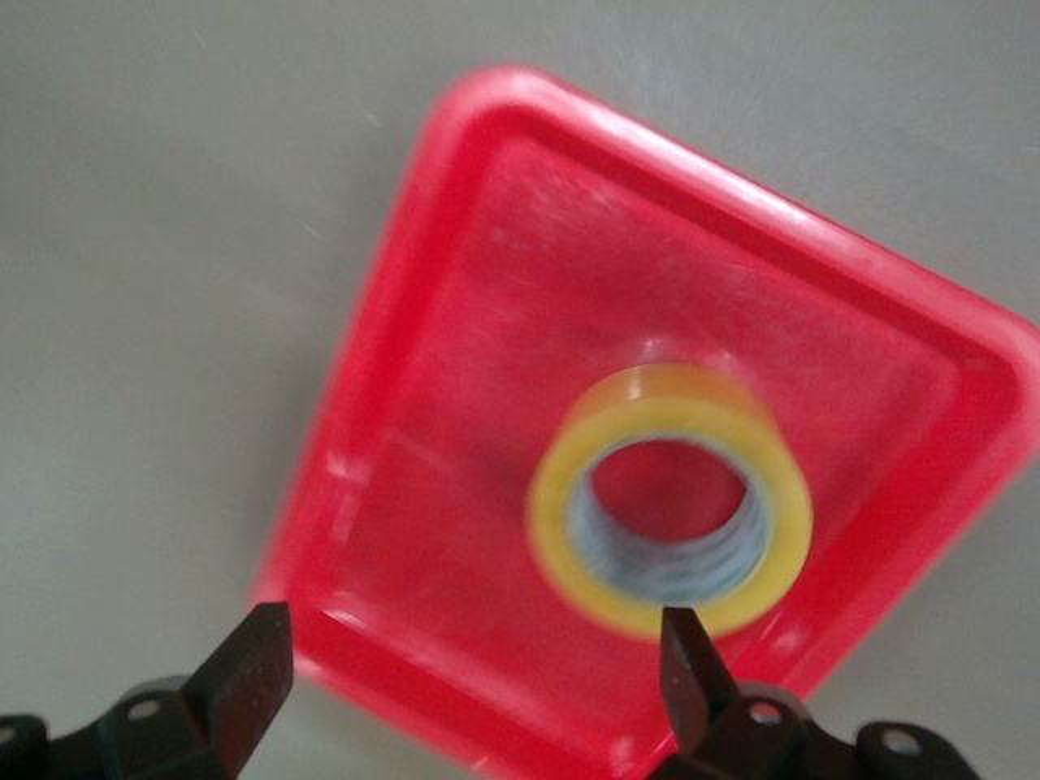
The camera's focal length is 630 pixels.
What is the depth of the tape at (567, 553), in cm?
25.8
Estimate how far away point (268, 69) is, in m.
0.283
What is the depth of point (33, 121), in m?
0.314
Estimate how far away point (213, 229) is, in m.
0.315
